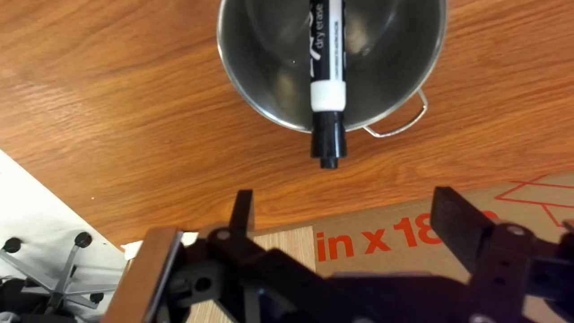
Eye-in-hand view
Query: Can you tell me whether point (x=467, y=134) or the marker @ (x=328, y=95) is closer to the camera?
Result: the marker @ (x=328, y=95)
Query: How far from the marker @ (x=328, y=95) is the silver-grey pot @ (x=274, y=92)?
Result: 4.4 centimeters
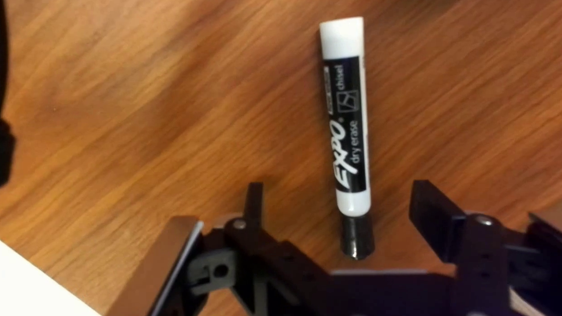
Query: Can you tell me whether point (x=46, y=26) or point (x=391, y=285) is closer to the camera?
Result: point (x=391, y=285)
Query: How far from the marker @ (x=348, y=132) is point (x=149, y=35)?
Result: 9.4 centimeters
